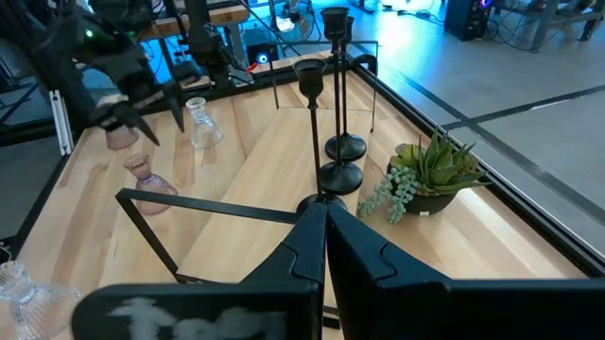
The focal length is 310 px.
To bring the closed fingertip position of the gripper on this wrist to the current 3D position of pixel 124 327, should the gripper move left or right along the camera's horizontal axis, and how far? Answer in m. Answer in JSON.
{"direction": "left", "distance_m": 0.030}

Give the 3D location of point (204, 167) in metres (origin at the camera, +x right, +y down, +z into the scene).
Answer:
(-0.185, -0.005, 0.594)

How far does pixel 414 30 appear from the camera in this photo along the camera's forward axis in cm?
360.5

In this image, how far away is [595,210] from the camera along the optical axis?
4.695ft

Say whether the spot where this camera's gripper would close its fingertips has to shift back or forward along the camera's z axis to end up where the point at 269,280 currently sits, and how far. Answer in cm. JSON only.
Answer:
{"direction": "back", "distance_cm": 5.1}

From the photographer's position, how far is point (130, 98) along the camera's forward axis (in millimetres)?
495

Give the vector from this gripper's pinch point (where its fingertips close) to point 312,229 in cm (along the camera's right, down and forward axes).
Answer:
(-0.7, -0.3, -2.6)

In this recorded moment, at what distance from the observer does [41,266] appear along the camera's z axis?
0.45 metres

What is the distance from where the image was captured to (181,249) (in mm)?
448

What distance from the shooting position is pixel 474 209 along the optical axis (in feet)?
1.48

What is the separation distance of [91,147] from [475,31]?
380.3cm

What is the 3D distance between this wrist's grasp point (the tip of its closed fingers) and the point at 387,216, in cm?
37.0

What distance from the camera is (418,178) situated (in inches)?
16.19

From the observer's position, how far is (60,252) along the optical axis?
466 millimetres

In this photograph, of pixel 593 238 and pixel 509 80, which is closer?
pixel 593 238

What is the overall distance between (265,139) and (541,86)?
266.3 centimetres

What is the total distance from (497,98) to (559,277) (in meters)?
2.33

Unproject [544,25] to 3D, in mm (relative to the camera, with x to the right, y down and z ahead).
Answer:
(2201, -1314, 2748)

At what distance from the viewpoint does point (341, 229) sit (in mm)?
84

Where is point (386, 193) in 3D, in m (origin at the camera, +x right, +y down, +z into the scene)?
(0.122, 0.032, 0.439)

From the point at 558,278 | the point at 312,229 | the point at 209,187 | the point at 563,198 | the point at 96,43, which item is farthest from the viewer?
the point at 563,198

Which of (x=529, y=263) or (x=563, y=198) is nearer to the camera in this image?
(x=529, y=263)

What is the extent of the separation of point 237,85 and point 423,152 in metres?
0.56

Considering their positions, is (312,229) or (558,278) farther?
(558,278)

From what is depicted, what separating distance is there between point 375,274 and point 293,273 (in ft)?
0.05

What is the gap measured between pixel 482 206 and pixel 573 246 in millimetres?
110

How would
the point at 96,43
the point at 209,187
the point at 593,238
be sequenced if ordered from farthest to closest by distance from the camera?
the point at 593,238 → the point at 209,187 → the point at 96,43
